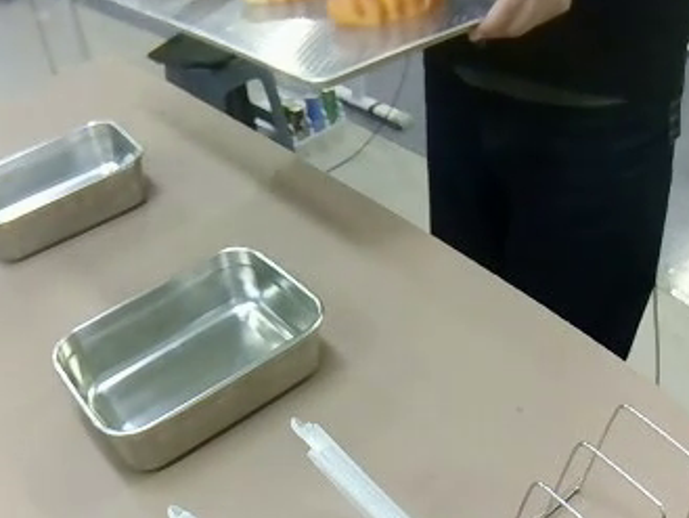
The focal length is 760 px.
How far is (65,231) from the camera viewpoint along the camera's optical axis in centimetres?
73.6

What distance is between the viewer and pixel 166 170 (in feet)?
2.69

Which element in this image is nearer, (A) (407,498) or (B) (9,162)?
(A) (407,498)

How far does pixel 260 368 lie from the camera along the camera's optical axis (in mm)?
514

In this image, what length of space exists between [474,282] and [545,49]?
9.89 inches

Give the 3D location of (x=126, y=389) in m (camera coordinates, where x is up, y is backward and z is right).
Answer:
(-0.100, -0.569, -0.170)

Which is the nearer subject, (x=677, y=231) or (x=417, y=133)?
(x=677, y=231)

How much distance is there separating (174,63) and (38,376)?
1.90 meters

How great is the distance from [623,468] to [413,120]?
234.7cm

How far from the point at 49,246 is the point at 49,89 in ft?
1.35

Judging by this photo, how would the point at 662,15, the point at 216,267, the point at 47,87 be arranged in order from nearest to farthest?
the point at 216,267
the point at 662,15
the point at 47,87

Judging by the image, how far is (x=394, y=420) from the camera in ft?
1.73

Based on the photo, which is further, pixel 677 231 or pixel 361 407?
pixel 677 231

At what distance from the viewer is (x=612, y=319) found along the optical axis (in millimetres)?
909

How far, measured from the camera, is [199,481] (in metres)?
0.50

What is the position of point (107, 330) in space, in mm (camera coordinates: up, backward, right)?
(-53, -563, -182)

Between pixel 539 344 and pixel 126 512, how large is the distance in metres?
0.33

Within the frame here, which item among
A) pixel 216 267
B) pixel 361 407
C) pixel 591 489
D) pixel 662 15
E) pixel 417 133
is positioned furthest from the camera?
pixel 417 133

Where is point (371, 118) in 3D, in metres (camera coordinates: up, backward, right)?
(0.522, -2.799, 0.108)

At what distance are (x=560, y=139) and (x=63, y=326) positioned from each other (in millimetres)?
530

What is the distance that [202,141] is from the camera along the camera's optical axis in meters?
0.86

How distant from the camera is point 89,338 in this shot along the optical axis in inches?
21.78

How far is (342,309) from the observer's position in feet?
2.04
